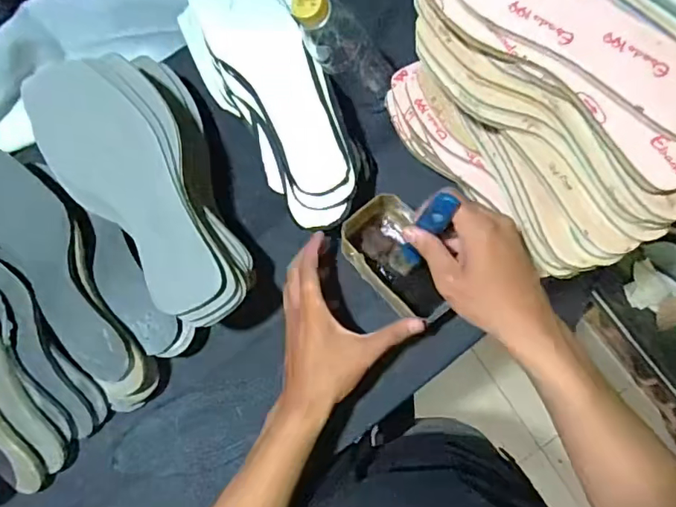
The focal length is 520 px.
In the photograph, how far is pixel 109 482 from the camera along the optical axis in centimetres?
50.2

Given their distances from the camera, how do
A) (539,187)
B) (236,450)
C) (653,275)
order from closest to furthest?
(539,187), (236,450), (653,275)

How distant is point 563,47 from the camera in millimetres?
347

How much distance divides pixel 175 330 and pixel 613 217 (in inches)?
15.46

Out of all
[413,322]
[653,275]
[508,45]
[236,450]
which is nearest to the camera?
[508,45]

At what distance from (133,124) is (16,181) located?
0.434 ft

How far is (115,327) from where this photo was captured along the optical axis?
470 millimetres

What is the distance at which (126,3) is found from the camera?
28.98 inches

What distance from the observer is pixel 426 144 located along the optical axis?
0.513 meters

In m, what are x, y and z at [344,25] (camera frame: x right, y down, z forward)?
(0.006, -0.207, 0.485)

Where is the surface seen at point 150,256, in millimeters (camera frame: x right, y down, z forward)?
(-162, 3, 446)

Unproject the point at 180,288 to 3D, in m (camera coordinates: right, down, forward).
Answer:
(-0.134, 0.030, 0.438)

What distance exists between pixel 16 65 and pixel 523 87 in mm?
684

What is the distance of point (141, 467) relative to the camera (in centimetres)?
50.6

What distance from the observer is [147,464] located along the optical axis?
507mm

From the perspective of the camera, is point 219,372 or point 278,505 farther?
point 219,372

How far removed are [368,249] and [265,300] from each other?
12.3 cm

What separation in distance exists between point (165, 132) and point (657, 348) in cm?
78.6

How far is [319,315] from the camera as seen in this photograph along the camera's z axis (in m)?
0.469

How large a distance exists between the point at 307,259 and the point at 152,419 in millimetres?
229

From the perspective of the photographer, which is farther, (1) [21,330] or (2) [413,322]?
(1) [21,330]

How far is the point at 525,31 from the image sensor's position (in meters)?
0.349

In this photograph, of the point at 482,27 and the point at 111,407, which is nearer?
the point at 482,27
